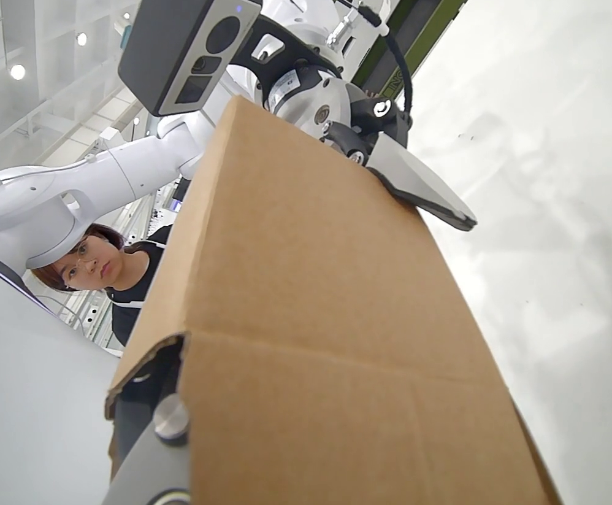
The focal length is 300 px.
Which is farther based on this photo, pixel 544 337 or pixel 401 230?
pixel 544 337

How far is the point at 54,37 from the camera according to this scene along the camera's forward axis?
320.4 centimetres

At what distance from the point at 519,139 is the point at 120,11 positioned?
6.022m

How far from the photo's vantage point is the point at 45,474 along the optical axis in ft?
0.864

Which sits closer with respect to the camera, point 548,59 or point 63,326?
point 548,59

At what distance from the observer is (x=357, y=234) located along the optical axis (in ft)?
0.293

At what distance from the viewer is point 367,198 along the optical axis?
105 millimetres

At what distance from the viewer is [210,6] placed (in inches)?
3.54

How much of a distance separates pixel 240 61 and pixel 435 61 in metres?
0.378

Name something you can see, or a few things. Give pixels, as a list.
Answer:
- carton [313, 331]

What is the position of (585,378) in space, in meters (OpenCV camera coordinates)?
(0.196, 0.090, 0.202)

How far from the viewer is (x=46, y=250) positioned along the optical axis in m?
0.398

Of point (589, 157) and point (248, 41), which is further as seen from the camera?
point (589, 157)

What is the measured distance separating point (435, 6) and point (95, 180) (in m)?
0.882

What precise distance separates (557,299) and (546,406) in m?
0.081

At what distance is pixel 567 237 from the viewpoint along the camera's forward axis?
0.226m

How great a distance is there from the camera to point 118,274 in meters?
0.779

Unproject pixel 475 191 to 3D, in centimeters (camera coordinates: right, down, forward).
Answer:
(18.8, -6.8, 31.3)
